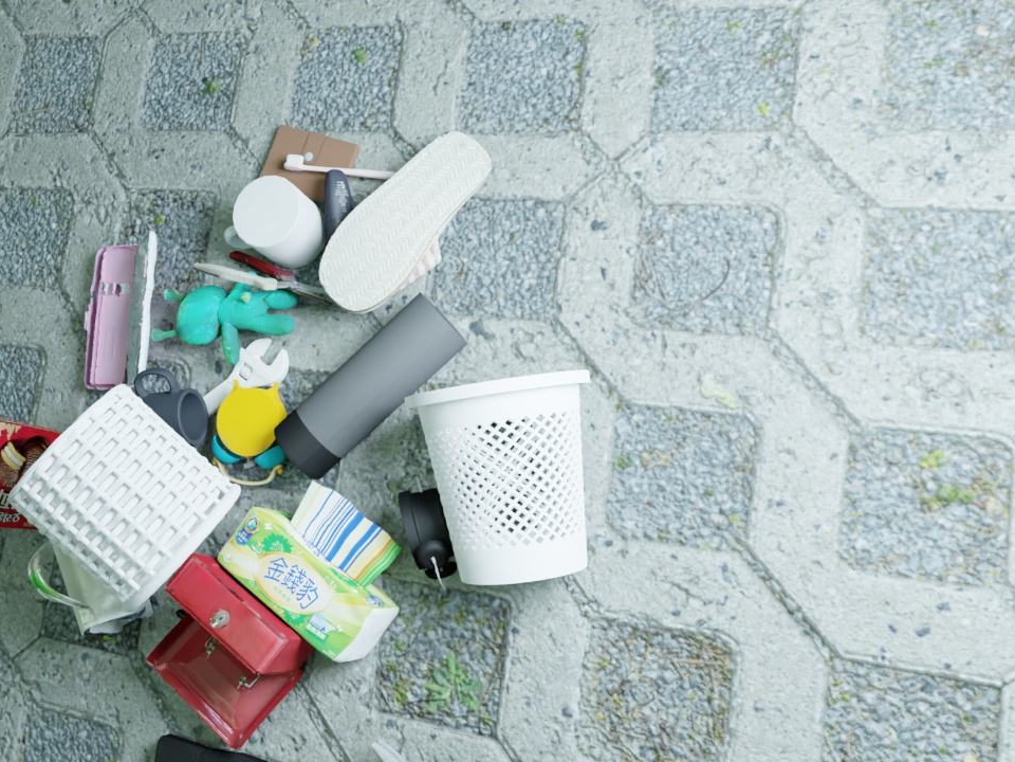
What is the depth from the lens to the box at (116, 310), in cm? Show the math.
Edges: (124, 245), (112, 387)
Actual size across the view ≈ 19.0 cm
Apparent size = √((124 − 112)² + (387 − 245)²) = 143 px
Focal length ≈ 970 px
Distance = focal length × actual size ÷ apparent size = 970 × 19.0 ÷ 143 = 128.9 cm
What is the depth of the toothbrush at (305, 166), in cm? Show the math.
Edges: (283, 161), (393, 173)
Actual size across the view ≈ 13.9 cm
Apparent size = √((393 − 283)² + (173 − 161)²) = 111 px
Distance = focal length × actual size ÷ apparent size = 970 × 13.9 ÷ 111 = 121.5 cm
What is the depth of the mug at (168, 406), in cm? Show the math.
Edges: (137, 374), (205, 437)
Actual size across the view ≈ 11.6 cm
Apparent size = √((205 − 137)² + (437 − 374)²) = 93 px
Distance = focal length × actual size ÷ apparent size = 970 × 11.6 ÷ 93 = 121.0 cm
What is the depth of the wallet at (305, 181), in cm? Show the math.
Edges: (275, 133), (354, 164)
Actual size across the view ≈ 11.2 cm
Apparent size = √((354 − 275)² + (164 − 133)²) = 85 px
Distance = focal length × actual size ÷ apparent size = 970 × 11.2 ÷ 85 = 127.8 cm
